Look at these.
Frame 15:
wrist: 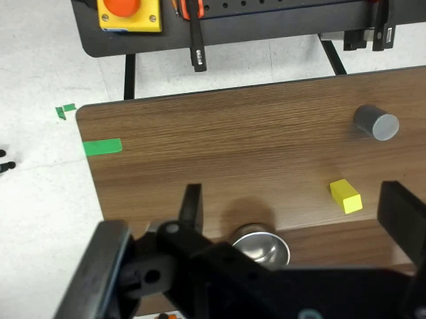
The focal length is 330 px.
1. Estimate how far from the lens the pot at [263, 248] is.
About 631 millimeters.
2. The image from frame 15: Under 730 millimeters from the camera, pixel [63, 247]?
no
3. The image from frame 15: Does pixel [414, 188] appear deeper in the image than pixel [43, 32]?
no
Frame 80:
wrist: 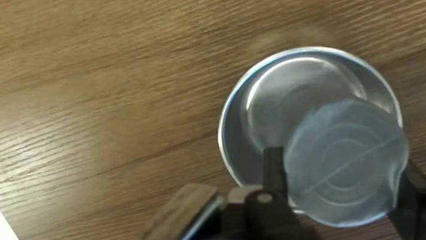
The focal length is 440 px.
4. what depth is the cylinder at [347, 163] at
Its depth is about 148 millimeters.
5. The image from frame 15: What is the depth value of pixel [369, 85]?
Estimated at 530 millimeters.
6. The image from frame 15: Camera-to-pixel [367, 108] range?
It's about 532 millimeters away.
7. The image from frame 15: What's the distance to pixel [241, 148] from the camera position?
560 millimeters.
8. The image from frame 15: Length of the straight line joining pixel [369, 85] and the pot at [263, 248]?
roughly 356 millimeters
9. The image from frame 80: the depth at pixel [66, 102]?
Its depth is about 349 millimeters.
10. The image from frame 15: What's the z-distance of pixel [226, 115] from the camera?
I'd say 539 millimeters.
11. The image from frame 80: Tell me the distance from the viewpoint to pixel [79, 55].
About 334 millimeters from the camera.
